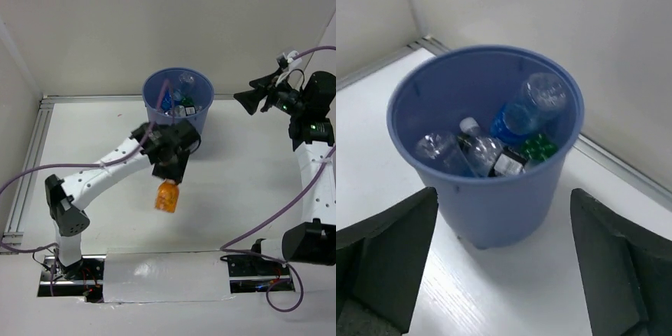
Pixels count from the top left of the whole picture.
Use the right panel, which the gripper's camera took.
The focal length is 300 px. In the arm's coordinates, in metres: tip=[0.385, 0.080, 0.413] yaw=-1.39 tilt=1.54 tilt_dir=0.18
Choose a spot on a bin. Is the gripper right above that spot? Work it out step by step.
Bin: pixel (492, 196)
Where the gripper would land: (506, 327)
Error right in the picture ~ -0.017 m
Error up in the picture ~ 0.097 m
Picture right, in the arm's axes = (cos(yaw), sin(yaw)) = (cos(-1.39), sin(-1.39)) = (0.180, -0.984)
Picture up, in the arm's axes = (-sin(yaw), cos(yaw)) = (0.984, 0.180)
Move = error right * picture right + error up * picture up = -0.017 * (0.180, -0.984) + 0.097 * (0.984, 0.180) = (0.092, 0.034) m
Target = tip + move = (0.385, 0.080) + (0.092, 0.034) = (0.477, 0.114) m
Distance to move = sqrt(0.092**2 + 0.034**2) = 0.098 m
Lined up (within 0.02 m)? 0.098 >= 0.02, so no
